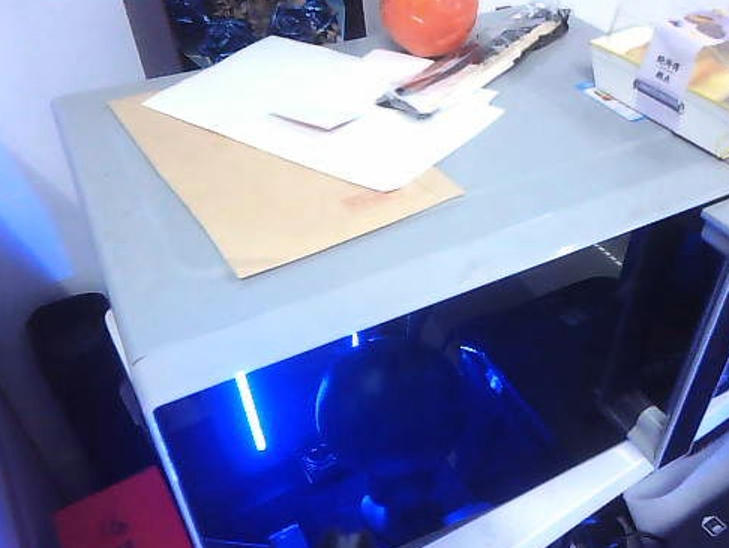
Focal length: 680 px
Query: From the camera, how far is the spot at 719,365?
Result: 46.4 cm
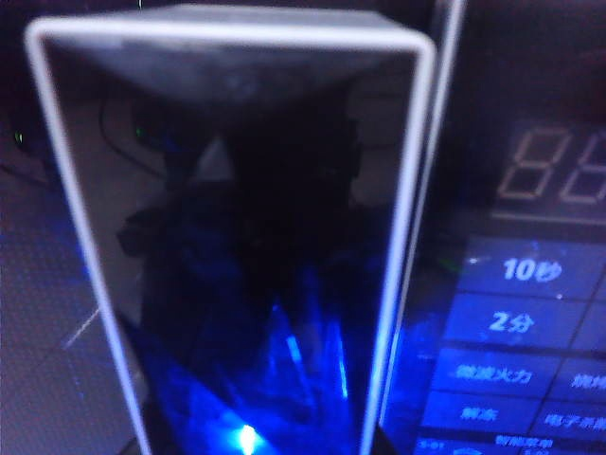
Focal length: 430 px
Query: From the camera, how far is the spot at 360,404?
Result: 7.3 cm
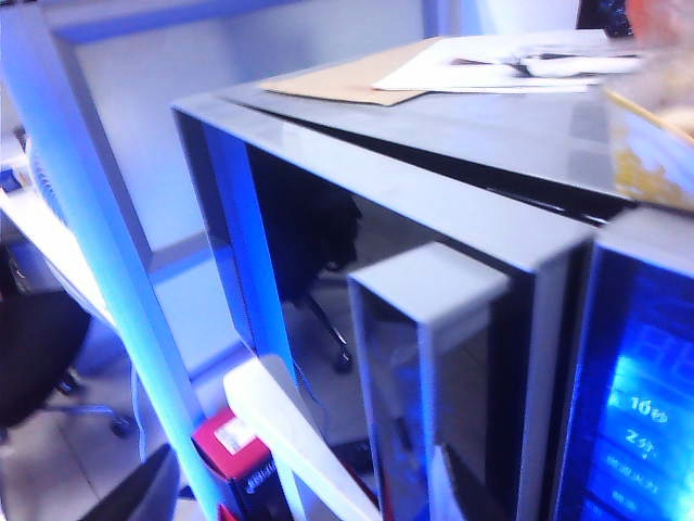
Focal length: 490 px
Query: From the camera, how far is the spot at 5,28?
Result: 43.0 cm
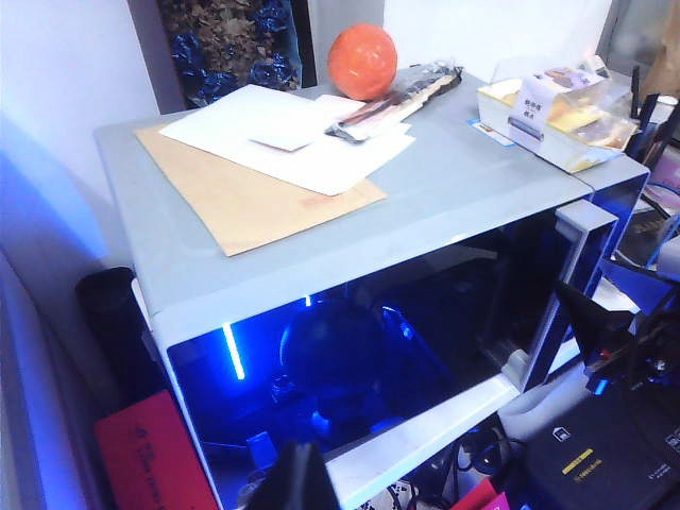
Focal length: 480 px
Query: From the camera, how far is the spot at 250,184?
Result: 40.4 cm
